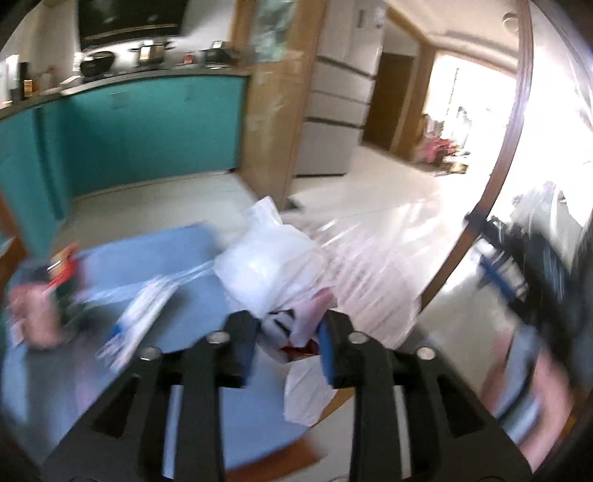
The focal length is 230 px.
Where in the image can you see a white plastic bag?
(270, 267)

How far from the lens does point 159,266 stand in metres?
0.31

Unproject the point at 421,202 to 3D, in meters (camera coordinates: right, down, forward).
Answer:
(1.407, -0.386, 2.063)

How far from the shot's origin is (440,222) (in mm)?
1799

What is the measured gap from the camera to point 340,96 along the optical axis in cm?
148.2

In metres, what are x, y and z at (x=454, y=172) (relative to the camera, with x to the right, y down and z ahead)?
(3.585, -1.435, 3.762)

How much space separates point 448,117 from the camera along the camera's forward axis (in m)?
3.30

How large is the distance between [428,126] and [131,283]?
4566 mm

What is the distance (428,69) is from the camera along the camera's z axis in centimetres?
253.4

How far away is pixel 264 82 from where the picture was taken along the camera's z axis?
3.585 ft

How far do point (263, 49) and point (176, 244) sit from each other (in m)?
1.35

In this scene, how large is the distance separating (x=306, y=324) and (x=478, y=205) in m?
0.53

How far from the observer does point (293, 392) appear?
7.61 inches

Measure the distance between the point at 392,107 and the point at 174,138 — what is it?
389.5 cm

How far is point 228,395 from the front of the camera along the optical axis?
194mm

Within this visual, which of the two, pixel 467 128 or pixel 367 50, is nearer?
pixel 367 50

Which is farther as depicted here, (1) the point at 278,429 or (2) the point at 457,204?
(2) the point at 457,204

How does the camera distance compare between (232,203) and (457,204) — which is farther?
(457,204)

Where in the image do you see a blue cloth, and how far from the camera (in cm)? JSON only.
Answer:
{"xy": [148, 259], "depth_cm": 31.7}
